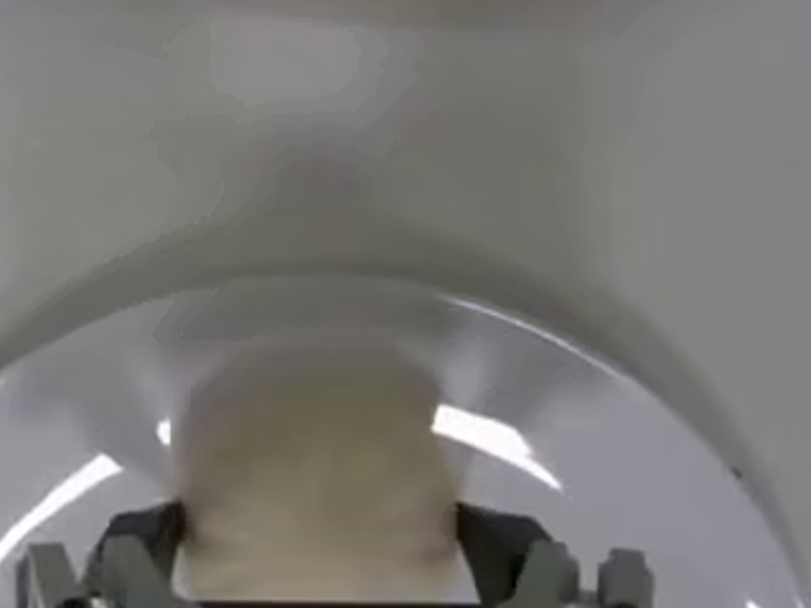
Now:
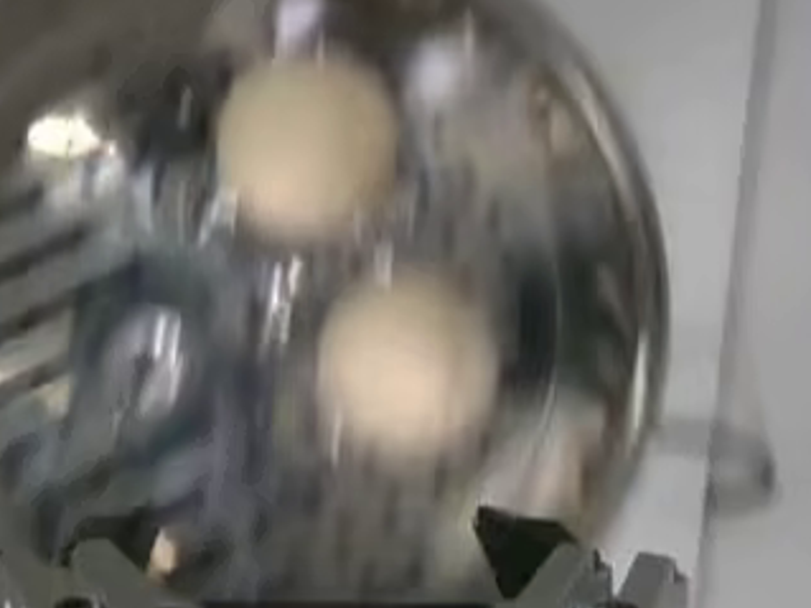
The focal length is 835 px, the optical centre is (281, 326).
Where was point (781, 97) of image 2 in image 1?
out of view
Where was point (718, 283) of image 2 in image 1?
out of view
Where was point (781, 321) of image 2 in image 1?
out of view
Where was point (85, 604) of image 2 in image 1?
on the gripper
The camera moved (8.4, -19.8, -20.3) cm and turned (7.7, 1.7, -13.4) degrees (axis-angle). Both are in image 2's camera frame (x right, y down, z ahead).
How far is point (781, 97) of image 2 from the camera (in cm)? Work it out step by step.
Same point in image 1: out of view, so can't triangulate
Depth ≈ 56.9 cm
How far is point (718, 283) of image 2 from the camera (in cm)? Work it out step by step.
Same point in image 1: out of view, so can't triangulate
Depth ≈ 55.8 cm
